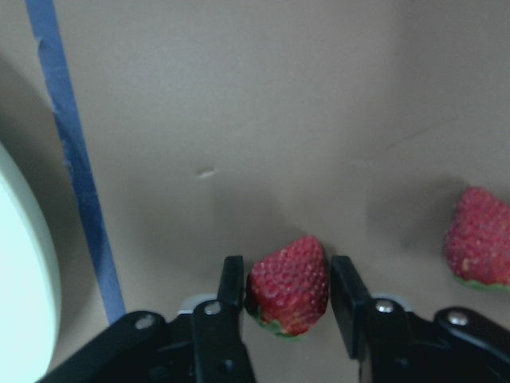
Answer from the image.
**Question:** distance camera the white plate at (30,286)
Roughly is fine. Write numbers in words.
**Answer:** fifteen centimetres

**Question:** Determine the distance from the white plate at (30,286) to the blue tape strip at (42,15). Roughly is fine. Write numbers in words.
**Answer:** ten centimetres

